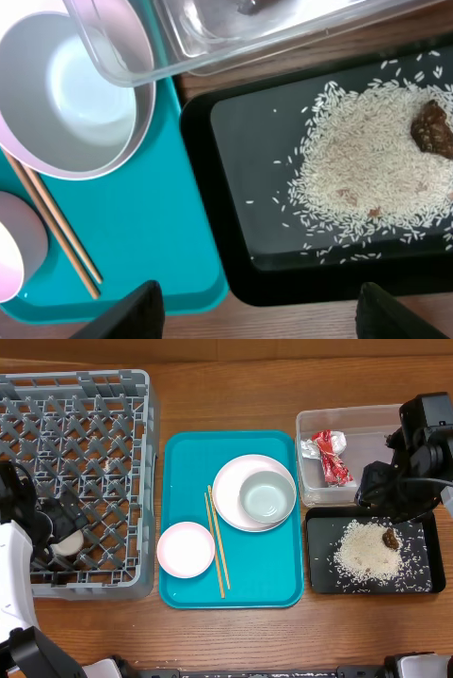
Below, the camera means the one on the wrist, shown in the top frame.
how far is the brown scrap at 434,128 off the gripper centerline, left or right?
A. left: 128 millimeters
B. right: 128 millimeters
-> B.
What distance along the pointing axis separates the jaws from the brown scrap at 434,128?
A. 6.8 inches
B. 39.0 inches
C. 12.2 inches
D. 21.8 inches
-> A.
